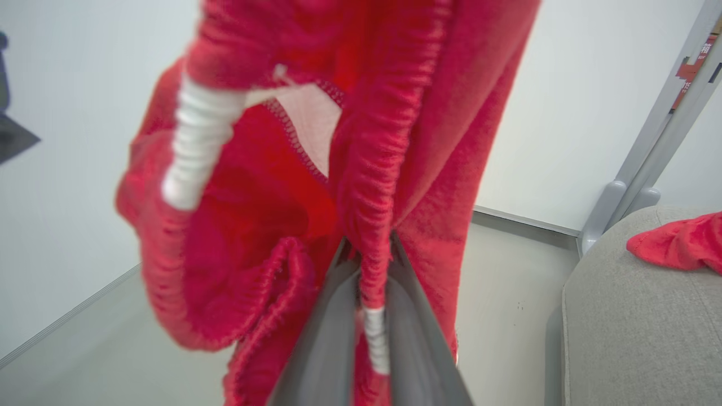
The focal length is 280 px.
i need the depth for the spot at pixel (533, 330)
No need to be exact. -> Roughly 0.57 m.
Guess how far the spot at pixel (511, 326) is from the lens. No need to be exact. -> Roughly 0.58 m.
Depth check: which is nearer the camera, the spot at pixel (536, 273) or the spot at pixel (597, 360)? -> The spot at pixel (597, 360).
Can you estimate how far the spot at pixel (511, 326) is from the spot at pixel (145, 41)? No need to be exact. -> Roughly 0.94 m.
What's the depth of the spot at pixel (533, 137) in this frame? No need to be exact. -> Roughly 0.64 m.
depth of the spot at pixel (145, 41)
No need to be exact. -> Roughly 0.52 m.
